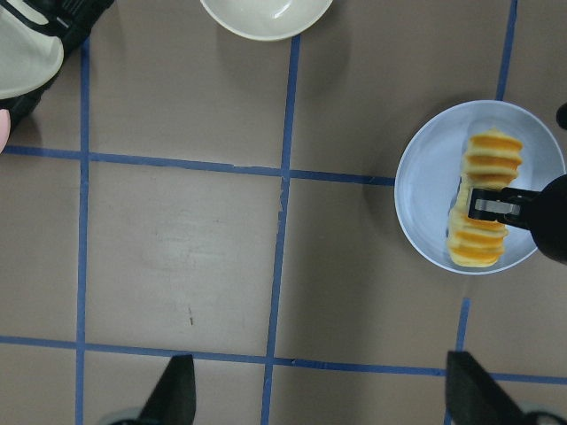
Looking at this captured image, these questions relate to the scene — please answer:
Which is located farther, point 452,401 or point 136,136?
point 136,136

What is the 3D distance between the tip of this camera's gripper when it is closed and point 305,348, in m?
0.372

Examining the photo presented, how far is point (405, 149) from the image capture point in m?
0.500

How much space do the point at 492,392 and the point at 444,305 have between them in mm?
429

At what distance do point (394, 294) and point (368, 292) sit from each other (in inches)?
1.28

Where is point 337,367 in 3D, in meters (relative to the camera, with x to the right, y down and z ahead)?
(0.066, 0.193, 0.518)

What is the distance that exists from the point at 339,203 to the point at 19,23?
1.318ft

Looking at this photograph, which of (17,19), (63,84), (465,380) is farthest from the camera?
(63,84)

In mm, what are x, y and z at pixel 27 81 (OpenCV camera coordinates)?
(-266, -136, 422)

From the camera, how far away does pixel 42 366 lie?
505 mm

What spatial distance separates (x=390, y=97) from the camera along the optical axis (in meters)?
0.494

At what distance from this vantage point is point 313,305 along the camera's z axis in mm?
511

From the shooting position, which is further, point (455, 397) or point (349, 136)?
point (349, 136)

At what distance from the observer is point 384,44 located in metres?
0.488

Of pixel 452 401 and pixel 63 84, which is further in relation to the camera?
pixel 63 84

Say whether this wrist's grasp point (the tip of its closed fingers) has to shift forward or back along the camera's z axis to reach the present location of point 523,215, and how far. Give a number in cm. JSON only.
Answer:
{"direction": "forward", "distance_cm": 19.6}

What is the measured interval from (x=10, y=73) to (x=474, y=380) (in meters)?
0.491

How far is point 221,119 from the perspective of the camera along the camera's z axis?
48.8cm

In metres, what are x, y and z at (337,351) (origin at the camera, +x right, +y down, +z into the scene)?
(0.066, 0.173, 0.517)

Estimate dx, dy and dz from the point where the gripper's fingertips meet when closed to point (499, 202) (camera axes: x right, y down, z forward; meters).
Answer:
(0.186, -0.069, 0.223)

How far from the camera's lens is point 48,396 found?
508 mm

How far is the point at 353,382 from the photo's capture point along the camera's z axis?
52.1 cm

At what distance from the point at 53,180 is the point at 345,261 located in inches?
14.31

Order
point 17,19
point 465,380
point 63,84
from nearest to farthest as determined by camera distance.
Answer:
point 465,380 → point 17,19 → point 63,84

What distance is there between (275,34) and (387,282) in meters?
0.322

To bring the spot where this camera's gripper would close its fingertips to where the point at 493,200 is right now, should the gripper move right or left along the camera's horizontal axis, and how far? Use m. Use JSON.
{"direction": "right", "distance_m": 0.184}

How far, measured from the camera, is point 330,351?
1.694 ft
